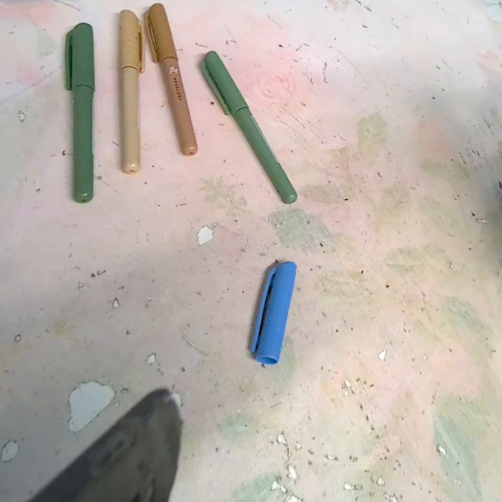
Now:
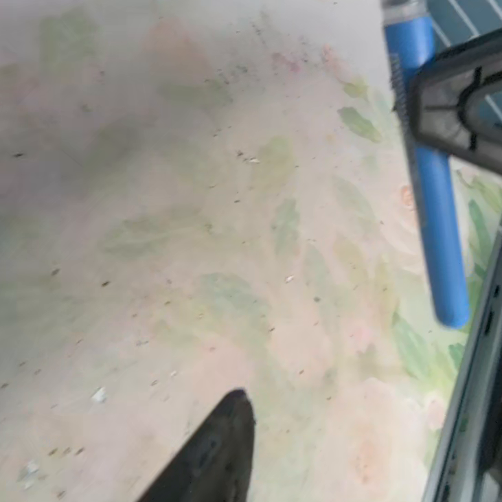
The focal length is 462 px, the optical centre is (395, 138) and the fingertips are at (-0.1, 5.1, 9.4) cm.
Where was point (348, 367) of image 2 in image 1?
out of view
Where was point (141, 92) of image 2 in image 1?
[410, 166]
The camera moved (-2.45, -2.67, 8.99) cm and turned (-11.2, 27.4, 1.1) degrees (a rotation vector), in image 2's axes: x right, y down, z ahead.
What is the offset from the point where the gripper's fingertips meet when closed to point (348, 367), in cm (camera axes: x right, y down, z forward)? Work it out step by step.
In image 1: out of view, so can't triangulate
Depth ≈ 29.5 cm
Right of the camera ≈ -3.0 cm
Down from the camera ≈ 13.6 cm
From the fingertips = (right, down, depth) - fingertips = (-3.0, 13.6, 29.5) - (-0.1, 5.1, 9.4) = (-2.9, 8.5, 20.1) cm
Between the fingers? no
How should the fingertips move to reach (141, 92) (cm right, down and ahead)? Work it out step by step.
In image 1: (410, 166)
Lens distortion: small
With the camera's turn undone = (410, 166) rotated by (11.2, -27.4, -1.1) degrees = (172, 74)
Parallax in x = 172 - 141 = 31 px
Pixels from centre = 172 - 395 = -223 px
Depth = (focal length · move right - pixels from centre · move ahead) / parallax = (462 · (-2.45) - (-223) · 8.99) / 31 = (-1131.9 - (-2004.77)) / 31 = 872.87 / 31 = 28.2 cm
Right of the camera = (x - centre x) · depth / focal length = (141 - 395) · 28.2 / 462 = -15.5 cm
Down from the camera = (y - centre y) · depth / focal length = (92 - 138) · 28.2 / 462 = -2.8 cm
From the fingertips = (right, down, depth) - fingertips = (-15.5, -2.8, 28.2) - (-0.1, 5.1, 9.4) = (-15.4, -7.9, 18.8) cm
Between the fingers? no
